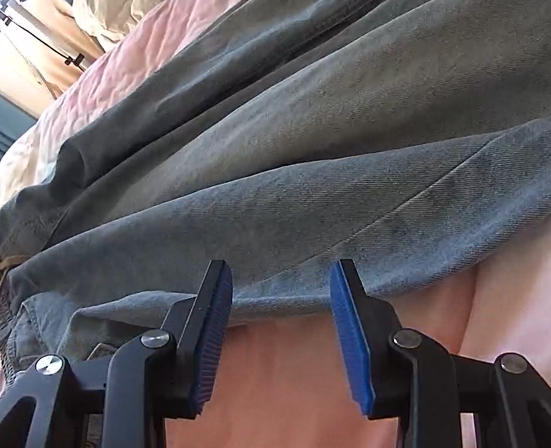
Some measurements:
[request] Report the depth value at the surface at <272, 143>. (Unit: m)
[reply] 0.221
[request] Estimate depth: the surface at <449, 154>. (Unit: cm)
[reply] 16.8
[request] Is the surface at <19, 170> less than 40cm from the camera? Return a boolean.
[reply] False
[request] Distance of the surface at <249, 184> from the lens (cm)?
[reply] 21.1
